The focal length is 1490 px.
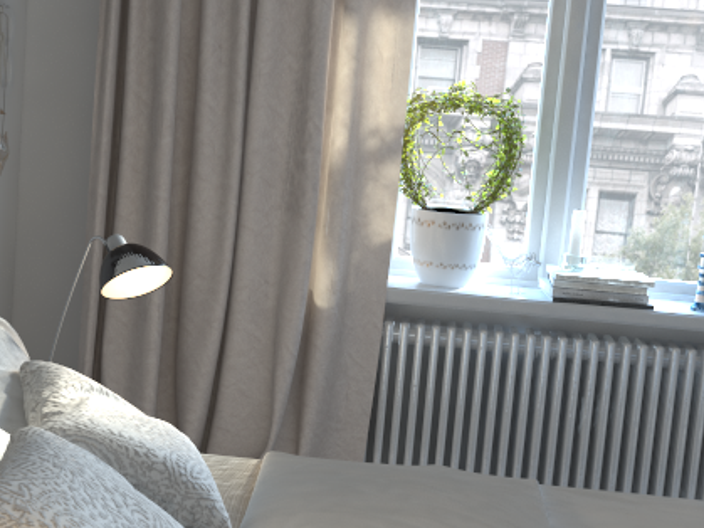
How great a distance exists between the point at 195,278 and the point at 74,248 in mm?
484

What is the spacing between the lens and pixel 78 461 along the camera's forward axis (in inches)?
82.4

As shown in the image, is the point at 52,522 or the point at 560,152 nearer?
the point at 52,522

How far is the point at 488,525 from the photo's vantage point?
2395 mm

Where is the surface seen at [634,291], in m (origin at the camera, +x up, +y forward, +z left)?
(-0.08, 4.05, -0.76)

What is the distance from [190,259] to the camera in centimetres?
400

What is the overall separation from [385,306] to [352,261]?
0.92ft

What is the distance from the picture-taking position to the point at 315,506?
242 centimetres

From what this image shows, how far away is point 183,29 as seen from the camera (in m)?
4.00

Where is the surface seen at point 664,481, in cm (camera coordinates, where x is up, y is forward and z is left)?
(-60, 412, -86)

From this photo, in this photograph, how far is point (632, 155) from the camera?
4.28m

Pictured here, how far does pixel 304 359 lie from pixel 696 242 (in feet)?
3.88

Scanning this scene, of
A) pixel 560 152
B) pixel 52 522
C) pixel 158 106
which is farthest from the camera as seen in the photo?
pixel 560 152

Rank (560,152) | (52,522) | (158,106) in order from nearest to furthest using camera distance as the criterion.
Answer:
(52,522) → (158,106) → (560,152)

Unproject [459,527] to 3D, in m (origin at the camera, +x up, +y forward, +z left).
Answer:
(-0.42, 2.35, -0.17)

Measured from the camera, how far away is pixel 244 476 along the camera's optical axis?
2852 millimetres

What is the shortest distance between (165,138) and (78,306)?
0.67 meters

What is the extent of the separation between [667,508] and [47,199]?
2.15 meters

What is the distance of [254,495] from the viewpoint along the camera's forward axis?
2.61m

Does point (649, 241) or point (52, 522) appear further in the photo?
point (649, 241)

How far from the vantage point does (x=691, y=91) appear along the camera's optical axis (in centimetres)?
426

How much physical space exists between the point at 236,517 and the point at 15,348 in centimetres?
58

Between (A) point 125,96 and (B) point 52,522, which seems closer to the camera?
(B) point 52,522
